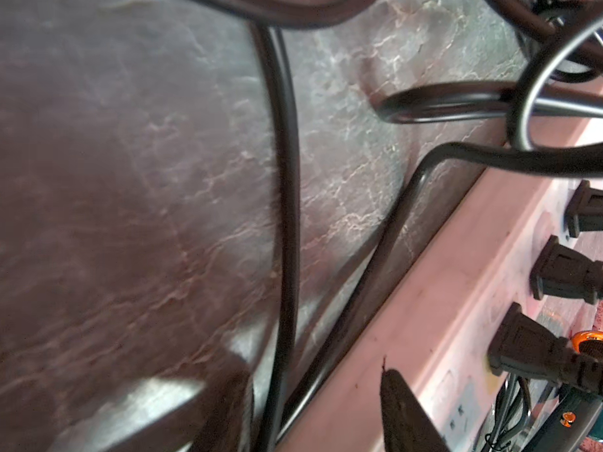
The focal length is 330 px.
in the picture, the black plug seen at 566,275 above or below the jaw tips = above
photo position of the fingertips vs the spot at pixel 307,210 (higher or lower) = lower
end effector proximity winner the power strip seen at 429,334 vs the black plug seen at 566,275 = power strip
